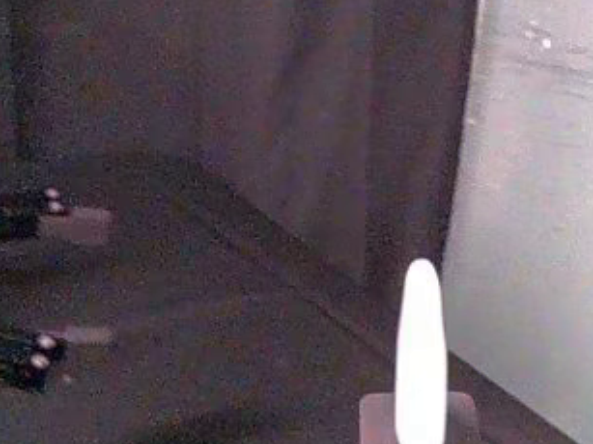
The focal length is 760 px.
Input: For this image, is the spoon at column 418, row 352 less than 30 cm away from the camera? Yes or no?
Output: yes
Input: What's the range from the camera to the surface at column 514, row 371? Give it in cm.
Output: about 87.1 cm
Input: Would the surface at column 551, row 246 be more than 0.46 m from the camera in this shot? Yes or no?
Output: yes
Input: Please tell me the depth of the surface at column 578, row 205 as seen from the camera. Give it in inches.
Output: about 30.0 in
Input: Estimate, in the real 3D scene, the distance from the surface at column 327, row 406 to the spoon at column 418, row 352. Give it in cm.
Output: about 33.8 cm
